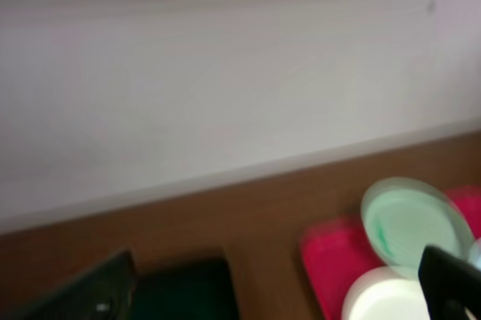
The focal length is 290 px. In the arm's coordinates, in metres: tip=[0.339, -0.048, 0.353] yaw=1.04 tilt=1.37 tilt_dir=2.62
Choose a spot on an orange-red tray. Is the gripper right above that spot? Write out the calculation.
Orange-red tray: at (322, 258)
Going straight down, the gripper lands: below the image
Error right in the image ≈ 0.068 m
Error up in the image ≈ 0.239 m
Image right, in the arm's axes = (cos(yaw), sin(yaw)) = (cos(1.04), sin(1.04)) = (0.506, 0.862)
Image up, in the arm's axes = (-sin(yaw), cos(yaw)) = (-0.862, 0.506)
Move = error right × image right + error up × image up = 0.068 × (0.506, 0.862) + 0.239 × (-0.862, 0.506) = (-0.172, 0.180) m
Target = tip + move = (0.339, -0.048) + (-0.172, 0.180) = (0.167, 0.132) m
Distance to move = √((-0.172)² + 0.180²) = 0.249 m
Lined up (within 0.02 m)? 0.249 ≥ 0.02, so no
